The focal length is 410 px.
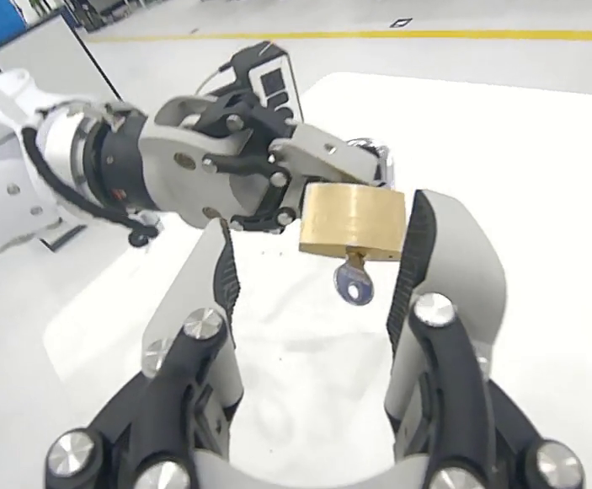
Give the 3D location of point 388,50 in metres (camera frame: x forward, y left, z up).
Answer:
(2.330, -0.574, 1.172)

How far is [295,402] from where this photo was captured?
329mm

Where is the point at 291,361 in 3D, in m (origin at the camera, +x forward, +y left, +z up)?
(0.354, 0.001, -0.099)

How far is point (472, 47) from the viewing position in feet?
6.53

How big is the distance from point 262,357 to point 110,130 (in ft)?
0.76

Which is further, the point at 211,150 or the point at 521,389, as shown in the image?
the point at 521,389

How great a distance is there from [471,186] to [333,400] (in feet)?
0.81

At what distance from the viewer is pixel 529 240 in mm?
338

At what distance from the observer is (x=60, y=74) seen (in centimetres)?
185.6

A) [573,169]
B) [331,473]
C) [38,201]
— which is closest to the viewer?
[38,201]

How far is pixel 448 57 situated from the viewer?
6.599 ft

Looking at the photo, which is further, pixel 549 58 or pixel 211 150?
pixel 549 58

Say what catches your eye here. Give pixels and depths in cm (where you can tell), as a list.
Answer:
- brass padlock [352,218]: 16.6 cm
- small silver key [355,283]

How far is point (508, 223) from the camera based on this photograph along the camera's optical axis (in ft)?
1.17

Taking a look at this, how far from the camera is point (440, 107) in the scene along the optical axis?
50.2 centimetres

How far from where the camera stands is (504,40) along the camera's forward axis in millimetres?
1925

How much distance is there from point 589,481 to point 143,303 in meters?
0.43

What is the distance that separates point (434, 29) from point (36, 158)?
259.4cm
